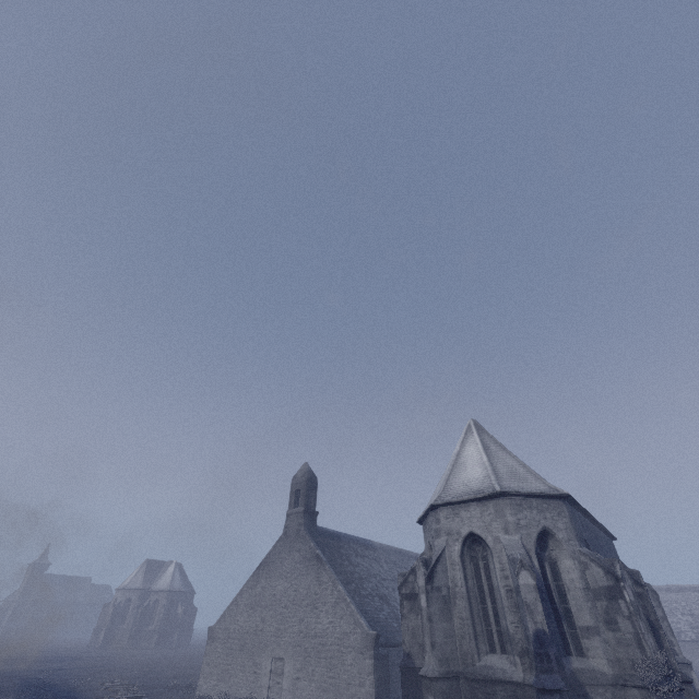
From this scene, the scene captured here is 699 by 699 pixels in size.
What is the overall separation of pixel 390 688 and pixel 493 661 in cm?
847

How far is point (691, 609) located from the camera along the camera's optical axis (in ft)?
154

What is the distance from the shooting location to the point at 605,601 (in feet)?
37.4

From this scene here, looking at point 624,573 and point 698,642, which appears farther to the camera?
point 698,642

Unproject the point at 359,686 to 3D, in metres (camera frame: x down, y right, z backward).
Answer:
(15.26, 0.47, -15.83)

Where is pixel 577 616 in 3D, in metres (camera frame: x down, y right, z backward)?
(8.84, 7.54, -11.57)

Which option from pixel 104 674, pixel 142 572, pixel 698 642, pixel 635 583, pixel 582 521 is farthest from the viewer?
pixel 142 572

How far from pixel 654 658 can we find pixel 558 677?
10.5 feet

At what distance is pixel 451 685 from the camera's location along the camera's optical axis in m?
11.0

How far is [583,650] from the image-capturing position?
438 inches

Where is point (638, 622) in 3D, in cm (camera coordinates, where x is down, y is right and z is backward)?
(822, 872, -1055)

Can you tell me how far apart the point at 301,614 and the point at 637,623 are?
16199 mm

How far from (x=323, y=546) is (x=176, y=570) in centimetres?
5596

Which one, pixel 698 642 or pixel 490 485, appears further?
pixel 698 642

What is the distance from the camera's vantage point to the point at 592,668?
1063 centimetres

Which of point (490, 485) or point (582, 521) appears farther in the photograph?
point (582, 521)

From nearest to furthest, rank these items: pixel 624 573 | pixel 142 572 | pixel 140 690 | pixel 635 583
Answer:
1. pixel 624 573
2. pixel 635 583
3. pixel 140 690
4. pixel 142 572

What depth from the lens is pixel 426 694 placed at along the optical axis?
36.1ft

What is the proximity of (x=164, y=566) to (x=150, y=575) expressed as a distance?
294 cm

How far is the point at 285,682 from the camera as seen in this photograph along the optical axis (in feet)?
61.0

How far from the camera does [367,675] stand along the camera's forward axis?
51.9 feet

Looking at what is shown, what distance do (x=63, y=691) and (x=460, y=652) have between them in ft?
84.6

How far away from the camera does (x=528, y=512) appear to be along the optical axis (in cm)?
1304
